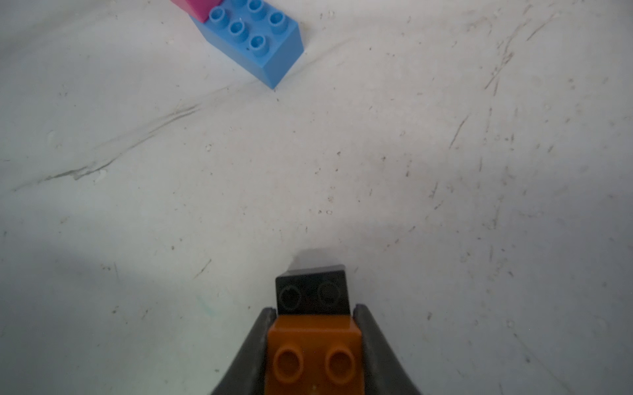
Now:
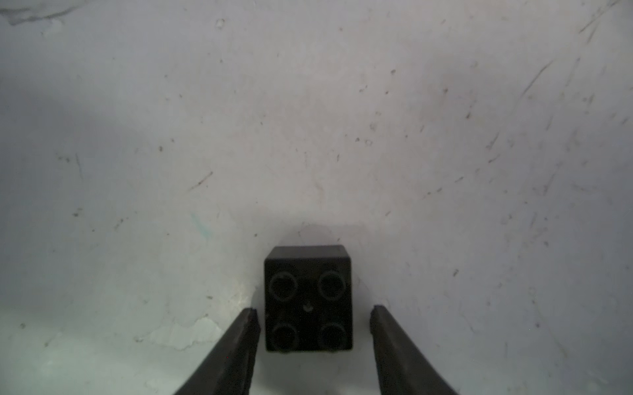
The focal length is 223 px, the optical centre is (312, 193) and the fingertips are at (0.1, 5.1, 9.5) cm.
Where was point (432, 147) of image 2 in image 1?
[382, 206]
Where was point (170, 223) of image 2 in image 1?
[182, 308]
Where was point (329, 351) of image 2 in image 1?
out of view
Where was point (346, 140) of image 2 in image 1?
[311, 214]
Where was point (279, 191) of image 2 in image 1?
[263, 265]
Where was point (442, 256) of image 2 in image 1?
[413, 301]
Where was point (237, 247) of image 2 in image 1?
[235, 321]
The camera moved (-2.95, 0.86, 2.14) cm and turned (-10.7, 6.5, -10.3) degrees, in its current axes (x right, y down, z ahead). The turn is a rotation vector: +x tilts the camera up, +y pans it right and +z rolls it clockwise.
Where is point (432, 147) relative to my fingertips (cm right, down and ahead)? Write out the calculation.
In image 1: (382, 206)
Lens distortion: small
Without the rotation = (382, 206) rotated by (10.7, -6.5, 10.3) degrees = (356, 174)
Parallax in x = 356 - 432 = -76 px
Pixels from centre = 356 - 312 = 44 px
Depth = (focal length × move right - pixels from centre × move ahead) / parallax = (223 × (-2.95) - 44 × 2.14) / (-76) = (-657.85 - 94.16) / (-76) = -752.01 / (-76) = 9.9 cm
Right of the camera = (x - centre x) × depth / focal length = (432 - 312) × 9.9 / 223 = 5.3 cm
Down from the camera = (y - centre y) × depth / focal length = (147 - 193) × 9.9 / 223 = -2.0 cm
Offset = (right, down, depth) - fingertips = (5.3, -2.0, 9.9) - (0.1, 5.1, 9.5) = (5.2, -7.1, 0.4) cm
If I closed now, would that point be between the fingertips? no
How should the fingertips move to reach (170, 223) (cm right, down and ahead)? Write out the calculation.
In image 1: (182, 308)
Lens distortion: small
Without the rotation = (182, 308) rotated by (10.7, -6.5, 10.3) degrees = (141, 240)
Parallax in x = 141 - 170 = -29 px
Pixels from centre = 141 - 312 = -171 px
Depth = (focal length × move right - pixels from centre × move ahead) / parallax = (223 × (-2.95) - (-171) × 2.14) / (-29) = (-657.85 - (-365.94)) / (-29) = -291.91 / (-29) = 10.1 cm
Right of the camera = (x - centre x) × depth / focal length = (170 - 312) × 10.1 / 223 = -6.4 cm
Down from the camera = (y - centre y) × depth / focal length = (223 - 193) × 10.1 / 223 = 1.4 cm
Offset = (right, down, depth) - fingertips = (-6.4, 1.4, 10.1) - (0.1, 5.1, 9.5) = (-6.5, -3.7, 0.6) cm
If I closed now, would that point be between the fingertips? no
